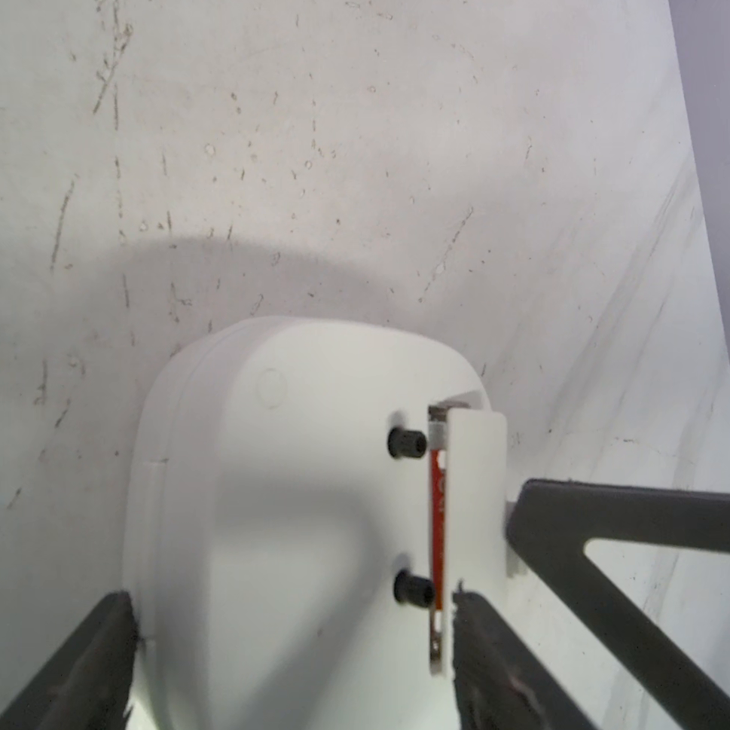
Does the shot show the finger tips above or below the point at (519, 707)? above
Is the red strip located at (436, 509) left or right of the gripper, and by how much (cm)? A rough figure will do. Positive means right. +3
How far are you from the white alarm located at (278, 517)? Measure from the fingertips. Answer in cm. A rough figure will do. 2
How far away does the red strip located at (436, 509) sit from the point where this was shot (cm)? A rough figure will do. 12
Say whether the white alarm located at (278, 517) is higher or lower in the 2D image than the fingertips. higher
